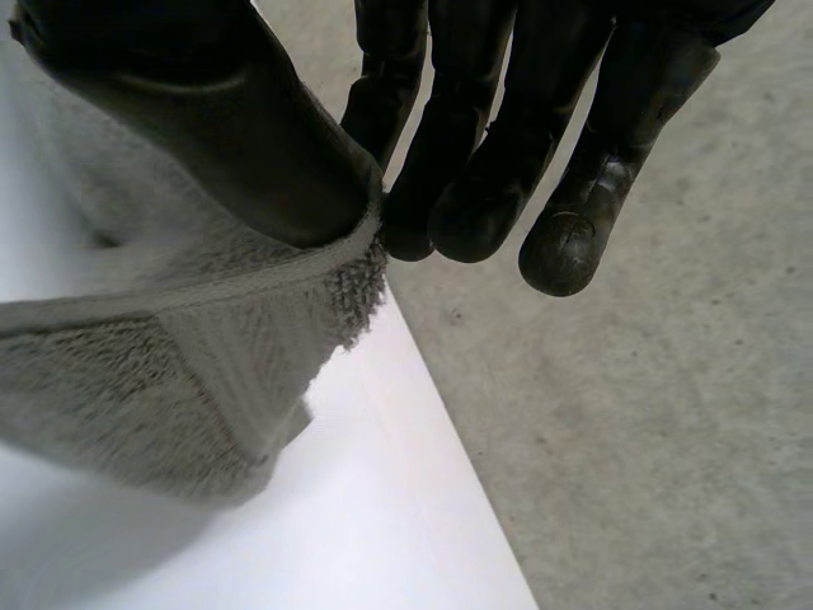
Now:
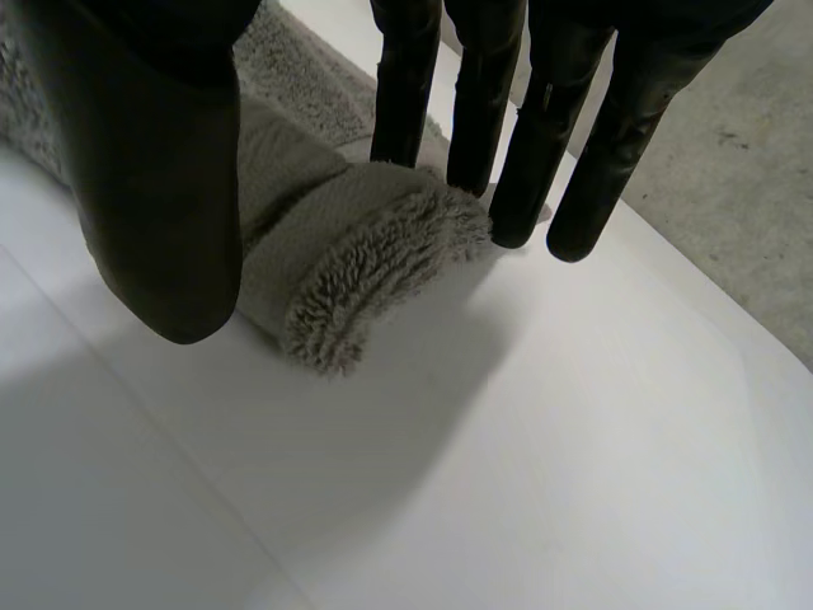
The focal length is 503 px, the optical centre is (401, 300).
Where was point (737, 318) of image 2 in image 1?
[499, 577]
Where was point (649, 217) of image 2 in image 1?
[478, 470]
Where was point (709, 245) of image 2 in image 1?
[510, 509]
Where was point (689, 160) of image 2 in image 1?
[514, 444]
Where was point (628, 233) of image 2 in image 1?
[446, 487]
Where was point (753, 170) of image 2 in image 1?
[550, 471]
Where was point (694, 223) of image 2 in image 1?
[505, 488]
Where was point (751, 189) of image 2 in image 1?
[546, 483]
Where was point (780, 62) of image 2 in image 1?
[582, 410]
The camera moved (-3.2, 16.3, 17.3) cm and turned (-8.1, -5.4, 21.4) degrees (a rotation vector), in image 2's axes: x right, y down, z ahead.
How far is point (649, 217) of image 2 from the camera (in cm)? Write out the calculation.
Same point in image 1: (478, 470)
Lens distortion: small
With the camera's turn undone = (478, 470) rotated by (8.1, 5.4, -21.4) degrees = (567, 351)
Parallax in y = 351 - 217 = 134 px
Pixels from centre = 351 - 300 = 51 px
Depth = (focal length * move down - pixels from centre * move ahead) / parallax = (503 * 16.3 - 51 * 17.3) / 134 = (8198.9 - 882.3) / 134 = 7316.6 / 134 = 54.6 cm
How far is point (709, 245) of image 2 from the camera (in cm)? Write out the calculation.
Same point in image 1: (510, 509)
Lens distortion: small
With the camera's turn undone = (510, 509) rotated by (8.1, 5.4, -21.4) degrees = (610, 375)
Parallax in y = 375 - 245 = 130 px
Pixels from centre = 375 - 300 = 75 px
Depth = (focal length * move down - pixels from centre * move ahead) / parallax = (503 * 16.3 - 75 * 17.3) / 130 = (8198.9 - 1297.5) / 130 = 6901.4 / 130 = 53.1 cm
